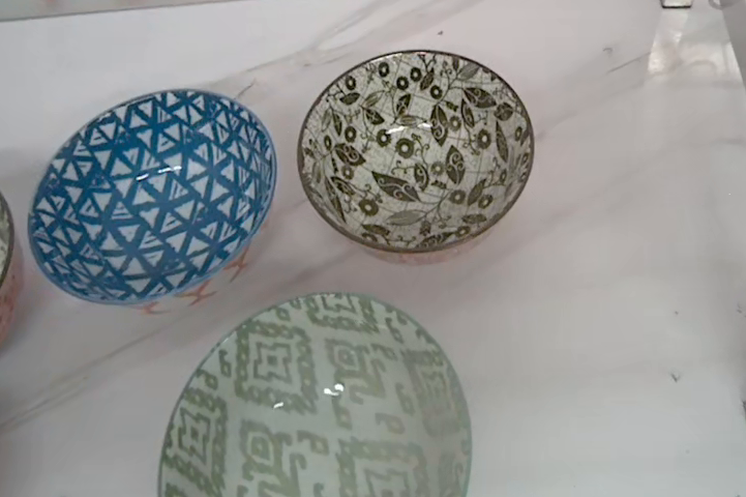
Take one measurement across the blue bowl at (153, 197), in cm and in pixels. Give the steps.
True size ≈ 9.8 cm
Opposite edges: (124, 102), (181, 293)
Apparent size = √((181 - 124)² + (293 - 102)²) = 199 px
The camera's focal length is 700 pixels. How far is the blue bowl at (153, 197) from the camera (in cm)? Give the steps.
Depth = focal length · true size / apparent size = 700 · 9.8 / 199 = 34.5 cm
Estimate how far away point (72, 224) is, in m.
0.346
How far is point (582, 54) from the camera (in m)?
0.454
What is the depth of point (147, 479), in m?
0.312
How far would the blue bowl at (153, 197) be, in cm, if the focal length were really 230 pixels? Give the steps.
Depth = focal length · true size / apparent size = 230 · 9.8 / 199 = 11.3 cm
